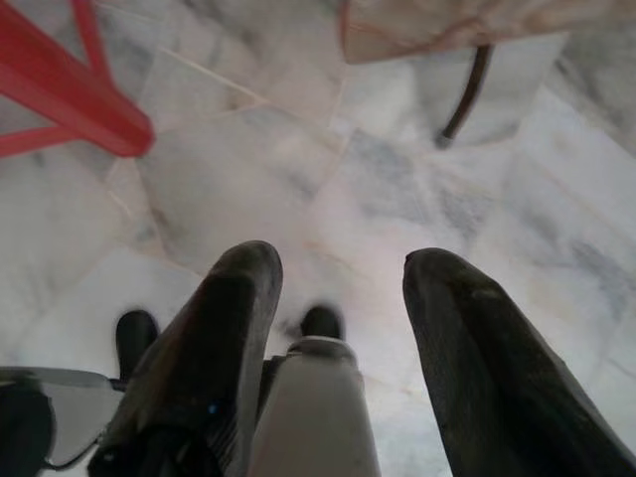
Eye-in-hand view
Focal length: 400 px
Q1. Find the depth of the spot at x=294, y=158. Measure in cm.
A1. Roughly 66.4 cm.

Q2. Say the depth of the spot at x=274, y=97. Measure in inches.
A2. 26.2 in, roughly.

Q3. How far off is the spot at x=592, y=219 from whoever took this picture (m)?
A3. Looks like 0.679 m.

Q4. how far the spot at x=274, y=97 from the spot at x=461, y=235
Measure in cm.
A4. That's roughly 38.9 cm.

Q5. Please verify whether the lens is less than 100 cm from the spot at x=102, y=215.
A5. Yep

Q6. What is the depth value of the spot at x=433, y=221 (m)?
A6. Somewhere near 0.667 m.

